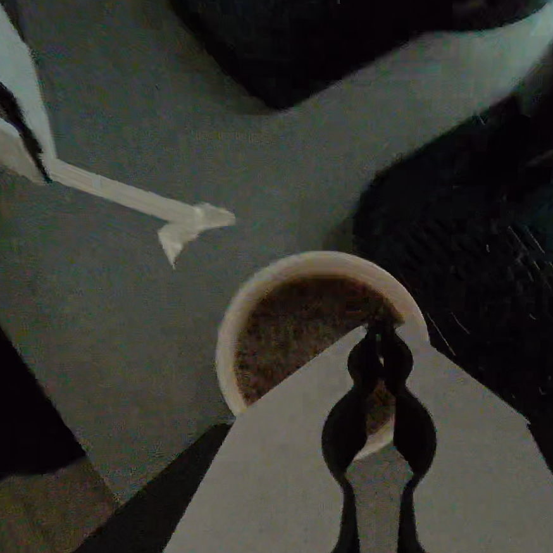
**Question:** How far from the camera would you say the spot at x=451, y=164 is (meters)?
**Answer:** About 0.329 m

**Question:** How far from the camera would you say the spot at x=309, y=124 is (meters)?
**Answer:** About 0.362 m

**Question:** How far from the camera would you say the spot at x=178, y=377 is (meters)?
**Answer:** About 0.326 m

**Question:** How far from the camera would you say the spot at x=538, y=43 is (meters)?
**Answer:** About 0.366 m

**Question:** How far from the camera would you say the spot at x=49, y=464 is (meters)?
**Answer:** About 0.631 m

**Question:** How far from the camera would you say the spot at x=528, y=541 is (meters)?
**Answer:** About 0.061 m

